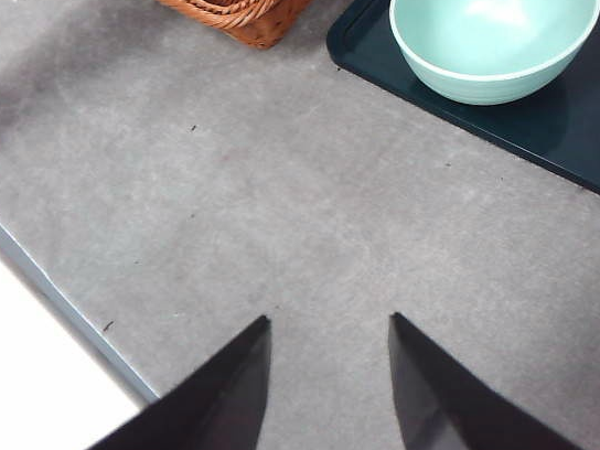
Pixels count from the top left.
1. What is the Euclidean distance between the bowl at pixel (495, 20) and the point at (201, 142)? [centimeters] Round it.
Approximately 23 centimeters.
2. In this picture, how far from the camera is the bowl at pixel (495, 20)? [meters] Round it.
It's about 0.34 meters away.
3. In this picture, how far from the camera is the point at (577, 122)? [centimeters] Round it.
Somewhere near 30 centimeters.
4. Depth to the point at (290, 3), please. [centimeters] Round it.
About 38 centimeters from the camera.
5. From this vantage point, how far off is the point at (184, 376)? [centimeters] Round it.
Somewhere near 31 centimeters.
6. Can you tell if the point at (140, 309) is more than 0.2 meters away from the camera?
yes
